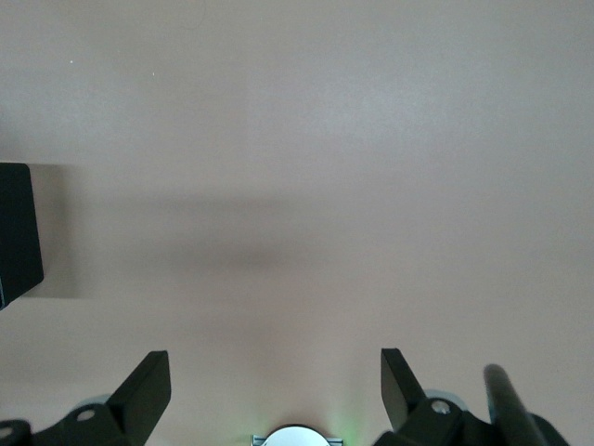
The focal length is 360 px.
Please determine how far apart the spot at pixel column 544, row 430 and the spot at pixel column 361, row 203 are. [m] Answer in JSON.
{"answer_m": 0.538}
Please tell me the depth of the spot at pixel column 361, row 203 as seen from the camera. [m] Answer in JSON.
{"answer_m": 0.628}
Determine whether the spot at pixel column 84, row 431 is located at a distance greater than 0.06 metres from the camera. Answer in JSON.
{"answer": true}
